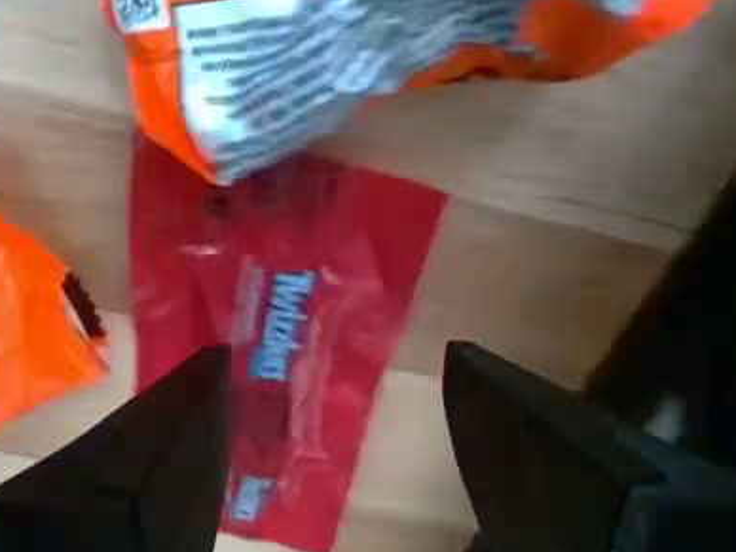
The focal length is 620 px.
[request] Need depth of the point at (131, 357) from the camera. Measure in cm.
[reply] Approx. 13.0 centimeters
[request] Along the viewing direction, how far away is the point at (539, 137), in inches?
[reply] Approx. 4.4 inches
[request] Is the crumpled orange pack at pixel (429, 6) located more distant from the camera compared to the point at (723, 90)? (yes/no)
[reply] No
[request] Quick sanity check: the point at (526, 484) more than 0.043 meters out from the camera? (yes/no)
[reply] Yes
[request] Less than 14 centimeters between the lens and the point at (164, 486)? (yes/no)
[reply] Yes
